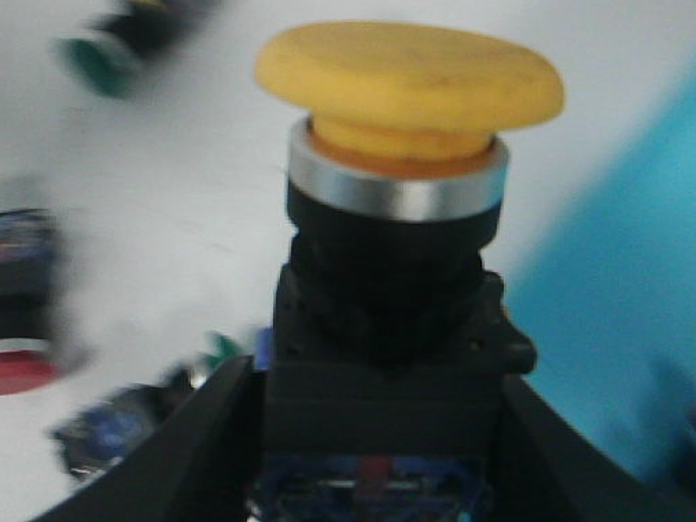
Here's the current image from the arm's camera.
Which one is more distant from the lens: the surface at column 536, row 186 or the surface at column 334, row 348?
Answer: The surface at column 536, row 186.
Which one is more distant from the lens: the surface at column 518, row 290 or the surface at column 313, row 121?
Answer: The surface at column 518, row 290.
Which one is more distant from the lens: the surface at column 422, row 418 or the surface at column 327, row 0?
Answer: The surface at column 327, row 0.
Tell me if the surface at column 485, row 337 is nearer to the camera than 6 centimetres.
Answer: No.
Can you estimate how far the surface at column 518, row 290 is from the surface at column 422, row 418? Roughly is fine. Say it as you would aloud.
Answer: Twenty-five centimetres.
What's the distance between the surface at column 313, row 121 and the surface at column 327, row 0? Roughly is fine. Say it as you would aloud.
Answer: Thirty-two centimetres.
